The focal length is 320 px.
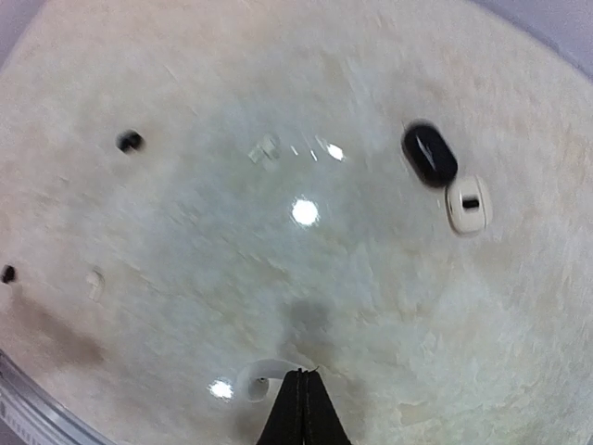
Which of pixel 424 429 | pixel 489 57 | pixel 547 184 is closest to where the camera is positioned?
pixel 424 429

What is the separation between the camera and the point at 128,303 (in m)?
0.284

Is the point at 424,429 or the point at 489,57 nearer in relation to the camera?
the point at 424,429

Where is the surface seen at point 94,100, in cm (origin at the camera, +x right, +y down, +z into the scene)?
(-25.2, -14.9, 31.5)

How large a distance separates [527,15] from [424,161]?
33.8cm

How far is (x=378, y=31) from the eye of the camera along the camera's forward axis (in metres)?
0.316

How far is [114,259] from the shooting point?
290 millimetres

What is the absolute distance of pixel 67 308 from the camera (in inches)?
11.19

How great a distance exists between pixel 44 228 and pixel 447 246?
453 mm

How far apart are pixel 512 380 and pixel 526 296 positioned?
96 mm

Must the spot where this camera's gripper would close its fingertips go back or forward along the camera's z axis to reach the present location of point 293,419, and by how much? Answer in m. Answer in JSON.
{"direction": "back", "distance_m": 0.028}

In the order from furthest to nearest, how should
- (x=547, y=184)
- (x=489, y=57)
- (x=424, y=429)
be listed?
(x=489, y=57) > (x=547, y=184) > (x=424, y=429)

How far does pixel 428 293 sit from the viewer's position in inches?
10.98

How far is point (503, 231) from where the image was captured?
0.932ft

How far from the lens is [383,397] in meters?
0.267

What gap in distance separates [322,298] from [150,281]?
169mm

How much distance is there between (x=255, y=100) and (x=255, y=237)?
0.140 m

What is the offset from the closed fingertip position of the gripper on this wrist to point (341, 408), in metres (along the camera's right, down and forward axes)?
(0.041, 0.128, 0.174)

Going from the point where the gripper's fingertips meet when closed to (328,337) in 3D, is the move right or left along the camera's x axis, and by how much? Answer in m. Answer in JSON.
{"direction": "right", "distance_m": 0.027}

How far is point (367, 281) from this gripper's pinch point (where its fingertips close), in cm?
19.9

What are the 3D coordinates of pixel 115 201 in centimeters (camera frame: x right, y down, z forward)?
(-19.4, -2.1, 29.8)

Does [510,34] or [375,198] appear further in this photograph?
[510,34]

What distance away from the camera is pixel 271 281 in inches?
11.19

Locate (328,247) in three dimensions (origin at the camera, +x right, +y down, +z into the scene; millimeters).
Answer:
(28, 24, 287)

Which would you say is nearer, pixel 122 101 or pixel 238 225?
pixel 238 225

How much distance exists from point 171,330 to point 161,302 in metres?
0.029

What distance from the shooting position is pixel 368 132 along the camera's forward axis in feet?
0.984
